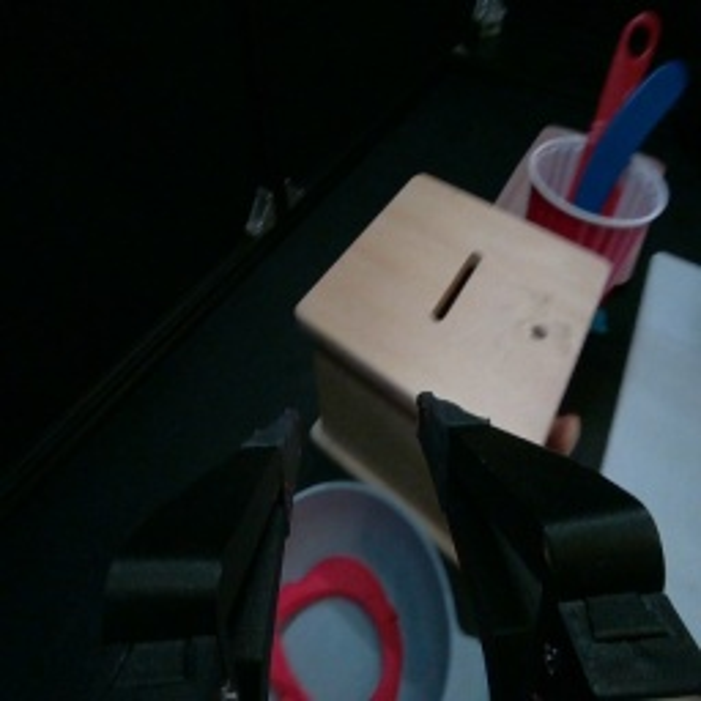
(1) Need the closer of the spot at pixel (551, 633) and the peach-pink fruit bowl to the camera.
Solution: No peach-pink fruit bowl visible.
(2) The spot at pixel (557, 655) and the spot at pixel (617, 595): distance in cm?
Solution: About 1.3 cm.
(3) Any bowl in view? Reply YES or NO.
Solution: YES.
